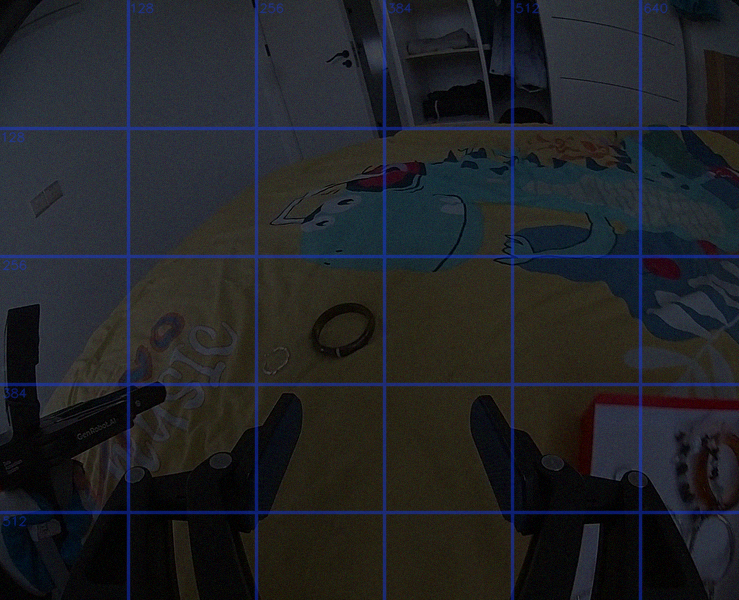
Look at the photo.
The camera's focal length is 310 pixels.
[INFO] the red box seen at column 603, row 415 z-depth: 0.19 metres.
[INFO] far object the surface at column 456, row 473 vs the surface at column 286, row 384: The surface at column 286, row 384.
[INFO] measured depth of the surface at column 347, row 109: 1.63 metres.
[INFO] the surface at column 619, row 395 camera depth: 0.17 metres.
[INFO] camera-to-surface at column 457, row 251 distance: 0.41 metres.
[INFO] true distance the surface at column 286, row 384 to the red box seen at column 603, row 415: 0.31 metres.
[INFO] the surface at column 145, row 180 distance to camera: 1.25 metres.
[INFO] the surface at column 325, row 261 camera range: 0.48 metres.
